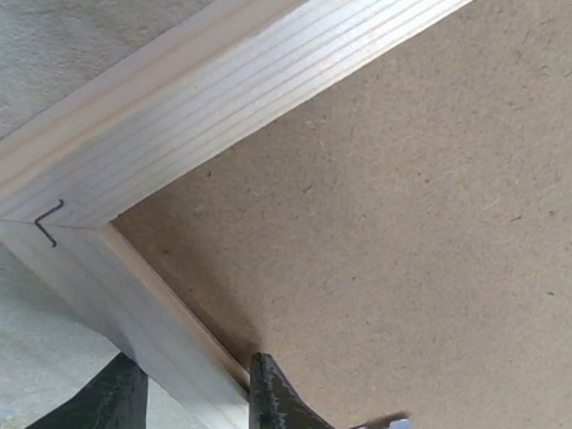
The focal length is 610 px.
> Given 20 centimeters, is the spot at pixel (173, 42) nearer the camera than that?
yes
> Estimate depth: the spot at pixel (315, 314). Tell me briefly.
The spot at pixel (315, 314) has a depth from the camera of 15.4 centimeters.
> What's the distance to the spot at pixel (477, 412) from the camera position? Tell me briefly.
From the lens, the spot at pixel (477, 412) is about 20.7 centimeters away.
